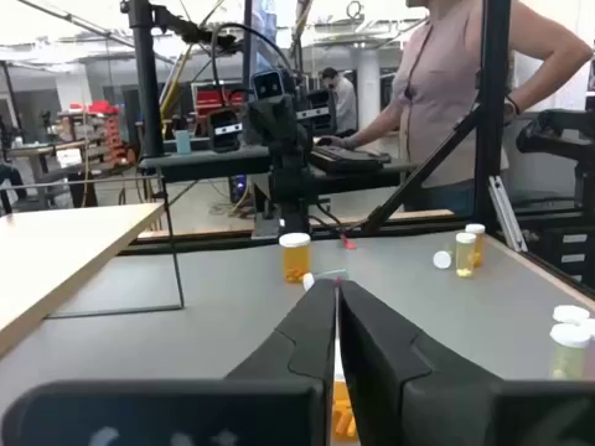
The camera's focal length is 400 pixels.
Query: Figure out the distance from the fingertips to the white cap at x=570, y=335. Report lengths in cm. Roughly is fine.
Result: 32 centimetres
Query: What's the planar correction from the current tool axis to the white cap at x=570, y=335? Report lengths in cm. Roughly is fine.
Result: right: 21 centimetres, down: 14 centimetres
